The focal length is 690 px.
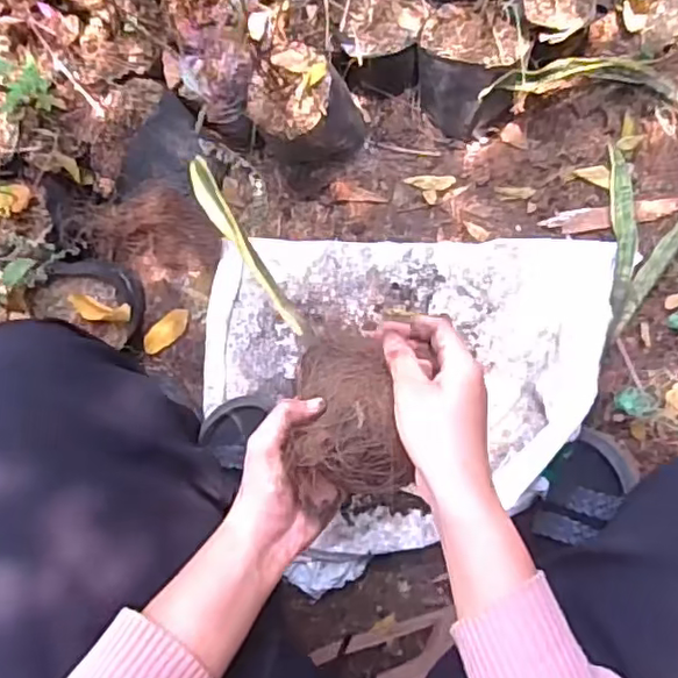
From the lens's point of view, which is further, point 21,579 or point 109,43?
point 109,43

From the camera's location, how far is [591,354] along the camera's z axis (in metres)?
0.695

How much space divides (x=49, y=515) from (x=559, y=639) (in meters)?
0.292

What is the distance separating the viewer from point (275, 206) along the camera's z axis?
2.856ft

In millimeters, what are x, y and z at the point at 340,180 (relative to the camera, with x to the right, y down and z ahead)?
(3, -198, 862)

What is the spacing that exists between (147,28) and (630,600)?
746mm

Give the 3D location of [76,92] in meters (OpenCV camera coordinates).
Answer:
(-0.298, -0.283, 0.809)

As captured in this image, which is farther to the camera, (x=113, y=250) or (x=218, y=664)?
(x=113, y=250)

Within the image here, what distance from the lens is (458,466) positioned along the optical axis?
0.398 meters

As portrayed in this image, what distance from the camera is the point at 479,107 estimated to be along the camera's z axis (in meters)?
0.781

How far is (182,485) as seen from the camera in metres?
0.460

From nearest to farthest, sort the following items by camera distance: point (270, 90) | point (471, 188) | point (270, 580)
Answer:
point (270, 580) < point (270, 90) < point (471, 188)

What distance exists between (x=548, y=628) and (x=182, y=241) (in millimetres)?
635

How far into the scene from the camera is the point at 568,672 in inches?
14.12

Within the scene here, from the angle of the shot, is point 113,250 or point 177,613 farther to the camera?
point 113,250

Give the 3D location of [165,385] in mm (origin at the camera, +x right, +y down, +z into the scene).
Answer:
(-200, 54, 826)

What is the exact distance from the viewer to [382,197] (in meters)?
0.854

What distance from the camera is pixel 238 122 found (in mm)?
841

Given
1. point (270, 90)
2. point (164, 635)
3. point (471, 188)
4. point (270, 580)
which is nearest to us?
point (164, 635)

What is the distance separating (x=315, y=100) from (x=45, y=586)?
0.547 m

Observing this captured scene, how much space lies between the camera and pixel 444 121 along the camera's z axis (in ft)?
2.755

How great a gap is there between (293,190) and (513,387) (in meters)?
0.363

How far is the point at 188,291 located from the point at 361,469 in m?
0.510
